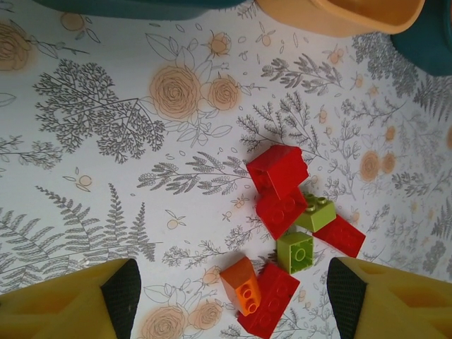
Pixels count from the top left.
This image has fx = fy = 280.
As pictured, are the gripper fingers to the right or the left of the red lego at <337, 233>? -> left
In this photo, is the gripper on the right or the left side of the light green lego at <294, 246>? -> left
State whether the orange brick at <239, 279> lies to the right or left of the red lego at <337, 233> as seen in the image. -> left
Would the gripper's fingertips pass the red lego at <337, 233> on a forward move of 90 millimeters? Return a boolean. -> false
